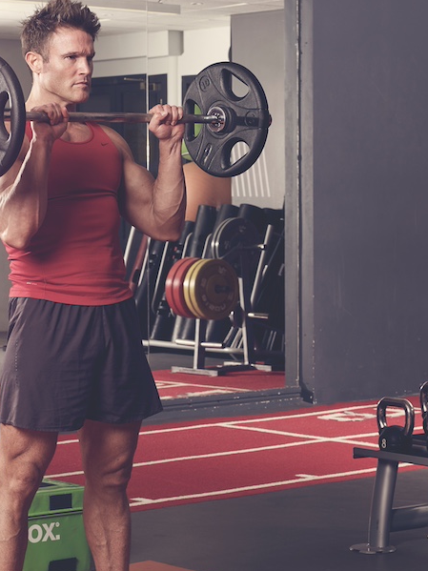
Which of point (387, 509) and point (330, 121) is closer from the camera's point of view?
point (387, 509)

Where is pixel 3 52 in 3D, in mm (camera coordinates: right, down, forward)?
(-1032, -1140, 6914)

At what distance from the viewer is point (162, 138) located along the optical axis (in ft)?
11.2

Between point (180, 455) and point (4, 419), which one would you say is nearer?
point (4, 419)

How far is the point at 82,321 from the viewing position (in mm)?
3332

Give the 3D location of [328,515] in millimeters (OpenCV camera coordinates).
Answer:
(423, 849, 5226)

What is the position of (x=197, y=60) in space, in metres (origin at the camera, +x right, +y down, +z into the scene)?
(-0.09, -1.25, 7.87)

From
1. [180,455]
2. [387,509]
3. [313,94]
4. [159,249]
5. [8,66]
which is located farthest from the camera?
[159,249]

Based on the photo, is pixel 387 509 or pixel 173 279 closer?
pixel 387 509

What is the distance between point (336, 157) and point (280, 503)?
3.20m

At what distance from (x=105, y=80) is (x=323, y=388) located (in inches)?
85.2

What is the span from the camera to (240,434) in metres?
7.22

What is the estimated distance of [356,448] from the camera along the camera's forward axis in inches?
182

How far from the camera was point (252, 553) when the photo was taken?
15.2 ft

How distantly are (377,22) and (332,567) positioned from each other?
465cm

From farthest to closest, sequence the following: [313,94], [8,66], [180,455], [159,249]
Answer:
[159,249]
[313,94]
[180,455]
[8,66]

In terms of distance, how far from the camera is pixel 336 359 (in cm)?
824

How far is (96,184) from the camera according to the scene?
3362 millimetres

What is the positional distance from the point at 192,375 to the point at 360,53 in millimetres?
2352

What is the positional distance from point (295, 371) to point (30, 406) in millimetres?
5084

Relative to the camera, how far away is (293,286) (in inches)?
324

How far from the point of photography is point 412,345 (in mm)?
8640

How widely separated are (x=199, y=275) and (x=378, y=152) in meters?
1.31
